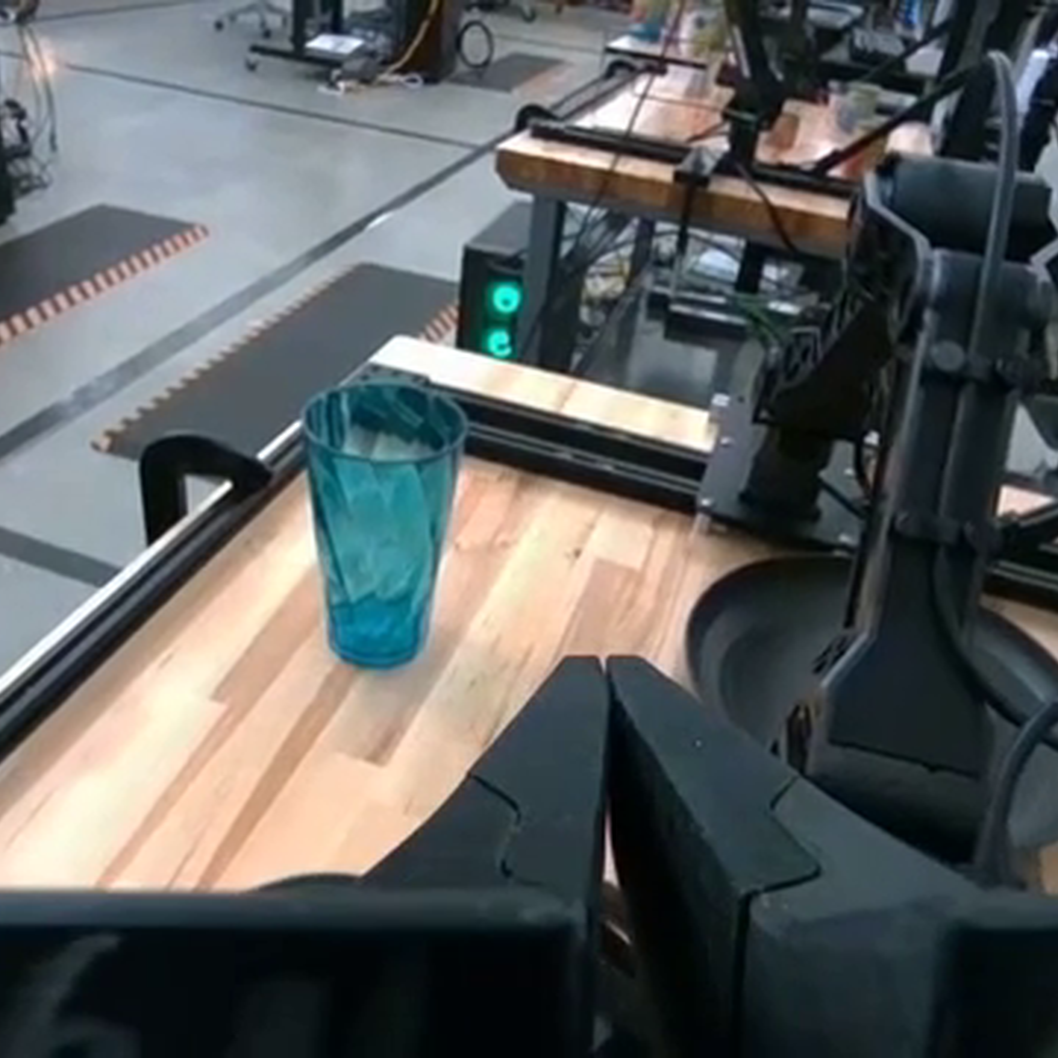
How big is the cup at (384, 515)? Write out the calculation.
True size ≈ 17.3 cm
Edges: (384, 383), (384, 665)
Size in the image = 665 - 383 = 282 px
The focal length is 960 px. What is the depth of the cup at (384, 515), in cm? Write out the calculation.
Depth = focal length * true size / size in the image = 960 * 17.3 / 282 = 58.9 cm
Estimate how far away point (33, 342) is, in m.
2.810
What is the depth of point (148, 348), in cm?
285.0
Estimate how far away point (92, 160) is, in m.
4.258
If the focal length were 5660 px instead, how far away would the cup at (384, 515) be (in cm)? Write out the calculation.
Depth = focal length * true size / size in the image = 5660 * 17.3 / 282 = 347.2 cm
